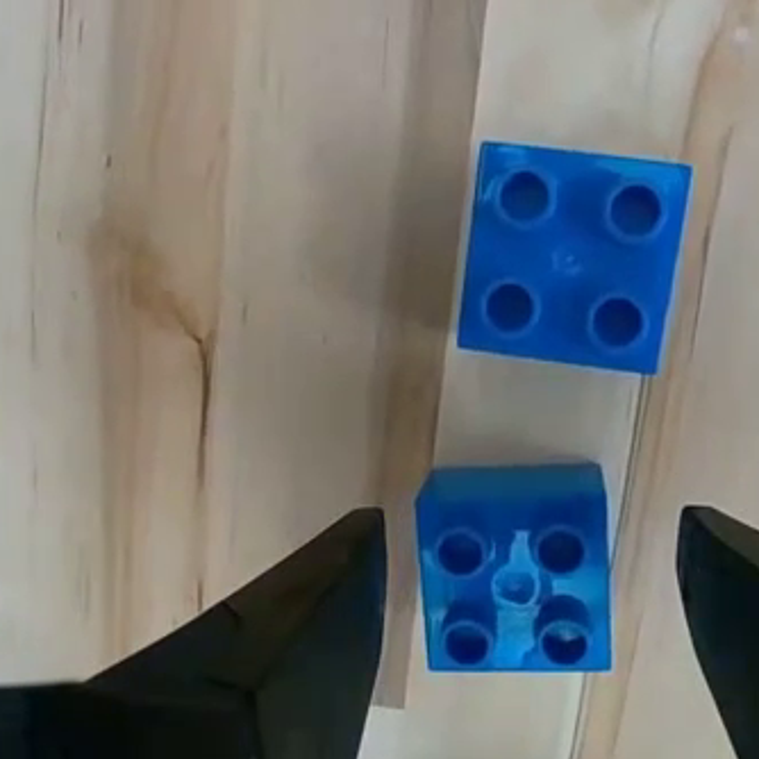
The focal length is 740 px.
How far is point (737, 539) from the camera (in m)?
0.092
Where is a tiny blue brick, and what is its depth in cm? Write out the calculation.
Location: (510, 519)
Opposite edges: (509, 466), (517, 668)
Apparent span = √((517 − 509)² + (668 − 466)²) = 202 px
True span ≈ 3.4 cm
Depth = focal length × true span / apparent span = 740 × 3.4 / 202 = 12.5 cm
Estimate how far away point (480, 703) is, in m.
0.148
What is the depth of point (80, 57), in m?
0.131
